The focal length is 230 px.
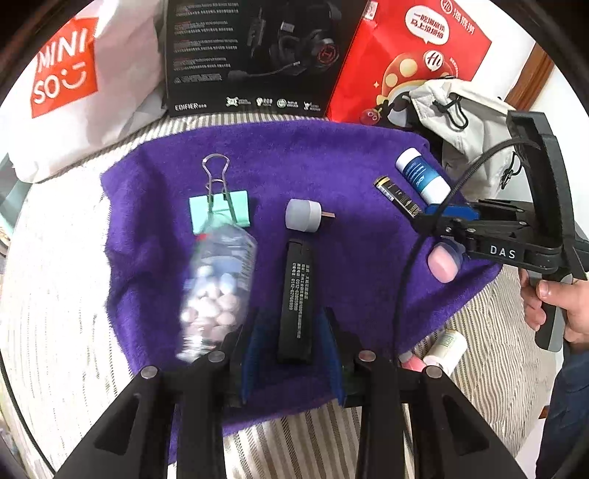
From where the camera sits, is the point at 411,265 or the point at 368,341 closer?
the point at 368,341

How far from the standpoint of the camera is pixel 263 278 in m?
0.148

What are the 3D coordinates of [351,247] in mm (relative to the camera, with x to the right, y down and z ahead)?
(48, -7, 175)

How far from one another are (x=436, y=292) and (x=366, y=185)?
4.93 inches

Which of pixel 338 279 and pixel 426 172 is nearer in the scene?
pixel 338 279

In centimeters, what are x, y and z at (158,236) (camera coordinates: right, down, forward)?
(-8.5, -1.2, 12.8)

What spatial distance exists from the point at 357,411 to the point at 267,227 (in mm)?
148

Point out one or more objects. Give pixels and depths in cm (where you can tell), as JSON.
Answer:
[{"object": "black headset box", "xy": [254, 55]}, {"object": "green binder clip", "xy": [219, 216]}, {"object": "grey plug", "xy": [302, 220], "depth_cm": 15.5}, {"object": "white Miniso bag", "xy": [74, 85]}, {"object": "red mushroom bag", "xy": [412, 63]}, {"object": "purple towel", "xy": [313, 158], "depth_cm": 21.3}]

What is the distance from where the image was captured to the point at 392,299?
0.529ft

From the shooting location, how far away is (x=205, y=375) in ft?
0.211

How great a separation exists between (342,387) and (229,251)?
8.7 cm

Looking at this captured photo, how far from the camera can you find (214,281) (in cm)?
10.9

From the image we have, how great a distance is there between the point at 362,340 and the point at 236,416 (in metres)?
0.096

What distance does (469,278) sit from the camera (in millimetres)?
172

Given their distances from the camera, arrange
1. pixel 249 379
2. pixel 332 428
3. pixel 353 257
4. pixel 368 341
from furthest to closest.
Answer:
pixel 353 257, pixel 368 341, pixel 332 428, pixel 249 379

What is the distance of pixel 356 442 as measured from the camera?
0.111 metres

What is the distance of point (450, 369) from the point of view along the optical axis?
12.2cm

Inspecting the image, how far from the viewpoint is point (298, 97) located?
238mm
